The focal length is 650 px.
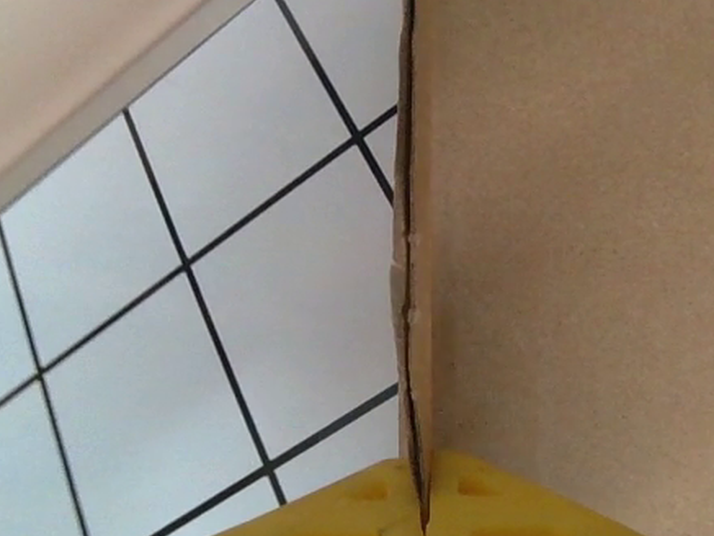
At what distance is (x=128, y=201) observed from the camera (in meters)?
0.33

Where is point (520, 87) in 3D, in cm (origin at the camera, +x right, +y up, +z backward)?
(3.8, 4.2, -14.6)

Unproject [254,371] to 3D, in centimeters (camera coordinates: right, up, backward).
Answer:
(-4.3, -4.4, -27.7)

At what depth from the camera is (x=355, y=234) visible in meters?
0.27

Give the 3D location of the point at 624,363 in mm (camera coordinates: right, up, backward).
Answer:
(58, -21, -137)

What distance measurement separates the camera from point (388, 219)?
26.2 centimetres

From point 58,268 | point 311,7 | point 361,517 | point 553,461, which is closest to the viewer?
point 361,517

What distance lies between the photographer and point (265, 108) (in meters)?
0.30

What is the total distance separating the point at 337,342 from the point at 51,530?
169 mm

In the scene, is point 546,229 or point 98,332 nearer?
point 546,229

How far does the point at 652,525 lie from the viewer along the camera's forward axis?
0.14 meters

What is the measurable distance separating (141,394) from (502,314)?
215 mm

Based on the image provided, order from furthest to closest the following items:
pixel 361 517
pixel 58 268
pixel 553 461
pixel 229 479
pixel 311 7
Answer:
pixel 58 268 → pixel 311 7 → pixel 229 479 → pixel 553 461 → pixel 361 517

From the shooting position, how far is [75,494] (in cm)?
31.0

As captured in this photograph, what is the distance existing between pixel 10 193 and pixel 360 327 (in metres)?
0.23

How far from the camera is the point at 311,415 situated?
0.26m

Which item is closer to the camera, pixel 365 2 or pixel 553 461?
pixel 553 461

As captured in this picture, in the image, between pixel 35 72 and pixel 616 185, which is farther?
pixel 35 72

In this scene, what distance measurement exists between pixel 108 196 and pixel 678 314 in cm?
28.1

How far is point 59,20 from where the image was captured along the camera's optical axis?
32.6 cm

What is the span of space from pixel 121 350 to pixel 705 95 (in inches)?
10.47

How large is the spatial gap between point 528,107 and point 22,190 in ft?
1.03

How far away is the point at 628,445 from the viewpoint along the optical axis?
13.6cm
